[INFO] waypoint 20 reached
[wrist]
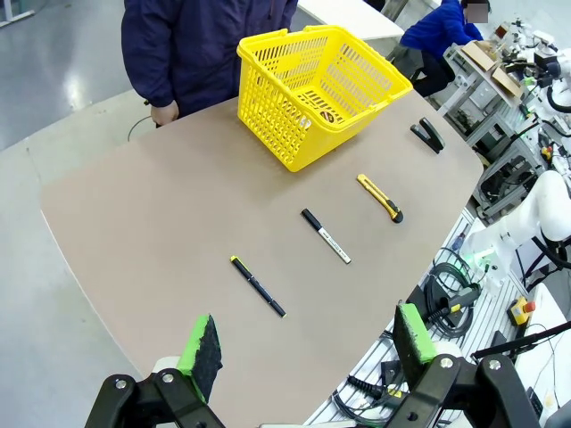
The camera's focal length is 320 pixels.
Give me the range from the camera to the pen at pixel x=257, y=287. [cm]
53.0 centimeters

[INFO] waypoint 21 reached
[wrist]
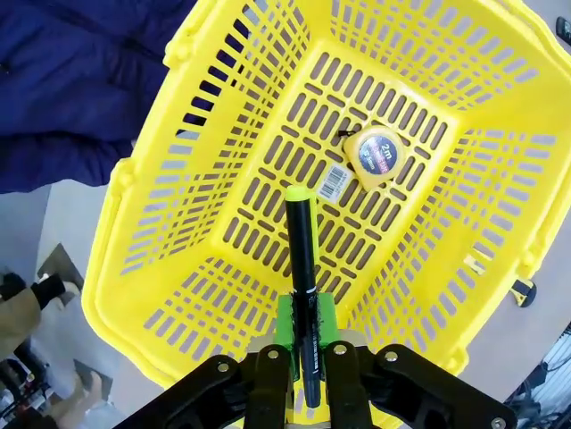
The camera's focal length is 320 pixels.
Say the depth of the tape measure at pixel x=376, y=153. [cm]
31.4 centimeters

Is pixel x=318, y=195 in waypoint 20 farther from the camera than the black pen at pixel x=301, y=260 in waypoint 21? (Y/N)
Y

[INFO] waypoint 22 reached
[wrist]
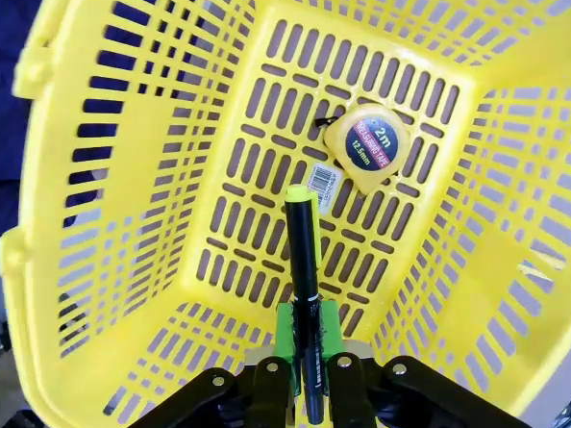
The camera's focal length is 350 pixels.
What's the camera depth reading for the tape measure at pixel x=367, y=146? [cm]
25.1 centimeters

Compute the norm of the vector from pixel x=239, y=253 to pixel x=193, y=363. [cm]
10.8 centimeters

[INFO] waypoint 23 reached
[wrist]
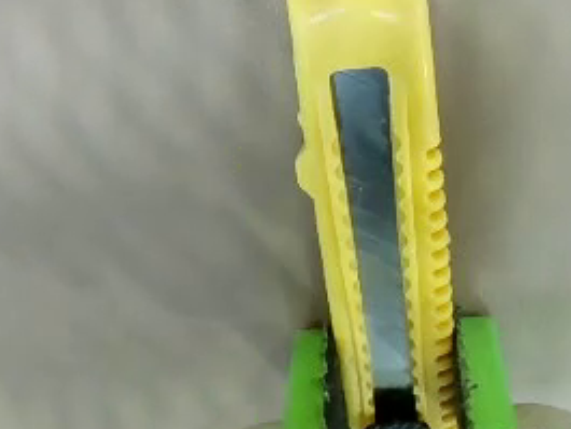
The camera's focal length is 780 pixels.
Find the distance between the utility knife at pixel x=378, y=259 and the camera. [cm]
12.9 centimeters

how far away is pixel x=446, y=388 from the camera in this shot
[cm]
14.1 centimeters

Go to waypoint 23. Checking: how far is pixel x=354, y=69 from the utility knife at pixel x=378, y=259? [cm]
3.3 centimeters

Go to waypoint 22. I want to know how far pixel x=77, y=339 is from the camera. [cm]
19.1 centimeters

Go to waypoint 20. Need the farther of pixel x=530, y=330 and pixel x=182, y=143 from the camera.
pixel x=530, y=330

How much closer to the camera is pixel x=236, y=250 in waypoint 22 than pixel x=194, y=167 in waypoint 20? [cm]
28.5 centimeters

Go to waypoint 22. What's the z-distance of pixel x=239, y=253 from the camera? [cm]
31.4 centimeters

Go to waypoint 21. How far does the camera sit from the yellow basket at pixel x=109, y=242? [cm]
20.3 centimeters

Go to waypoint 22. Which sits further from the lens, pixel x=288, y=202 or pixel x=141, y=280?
pixel x=141, y=280

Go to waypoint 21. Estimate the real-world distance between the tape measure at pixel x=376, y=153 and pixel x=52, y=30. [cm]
34.6 centimeters

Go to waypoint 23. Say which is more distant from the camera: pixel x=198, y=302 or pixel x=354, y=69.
pixel x=198, y=302

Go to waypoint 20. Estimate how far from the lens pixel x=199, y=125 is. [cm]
65.0 centimeters

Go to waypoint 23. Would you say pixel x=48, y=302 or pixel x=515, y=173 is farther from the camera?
pixel x=48, y=302

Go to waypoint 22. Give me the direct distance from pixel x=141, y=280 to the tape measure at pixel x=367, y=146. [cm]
20.2 centimeters

